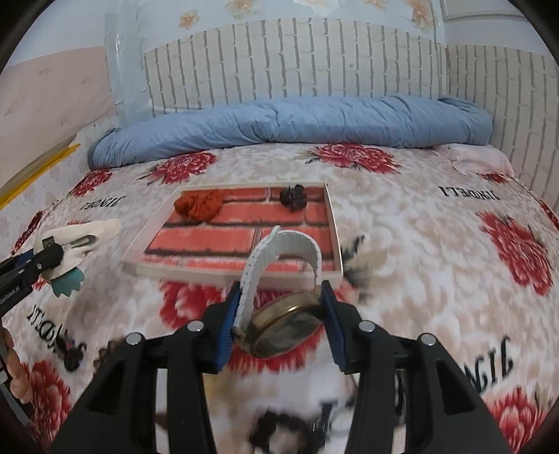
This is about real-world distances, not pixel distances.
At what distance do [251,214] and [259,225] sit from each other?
0.120ft

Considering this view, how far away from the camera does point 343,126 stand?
682 mm

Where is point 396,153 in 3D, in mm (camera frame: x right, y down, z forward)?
(412, -267, 649)

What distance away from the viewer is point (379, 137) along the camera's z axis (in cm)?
67.7

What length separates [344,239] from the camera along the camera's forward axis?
341 millimetres

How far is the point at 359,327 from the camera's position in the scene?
7.2 cm

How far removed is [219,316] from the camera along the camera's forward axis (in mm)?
82

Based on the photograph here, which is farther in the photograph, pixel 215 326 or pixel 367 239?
pixel 367 239

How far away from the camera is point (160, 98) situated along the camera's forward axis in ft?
3.199

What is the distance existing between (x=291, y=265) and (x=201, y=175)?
1.390 ft

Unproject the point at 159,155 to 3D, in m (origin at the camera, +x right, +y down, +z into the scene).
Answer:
(-0.502, -0.307, 0.757)

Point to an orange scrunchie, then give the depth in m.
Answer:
[197,206], 0.383 m

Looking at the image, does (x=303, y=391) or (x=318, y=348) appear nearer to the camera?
(x=303, y=391)

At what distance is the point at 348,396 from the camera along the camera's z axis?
0.512ft

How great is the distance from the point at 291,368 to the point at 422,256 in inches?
10.01

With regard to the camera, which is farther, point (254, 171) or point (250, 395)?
point (254, 171)

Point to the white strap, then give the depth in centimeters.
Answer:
(280, 248), 14.2 centimeters

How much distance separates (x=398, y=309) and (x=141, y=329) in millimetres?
335

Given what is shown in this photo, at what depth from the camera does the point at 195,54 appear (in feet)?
2.701

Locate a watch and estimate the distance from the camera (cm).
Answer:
[283, 332], 8.9 cm
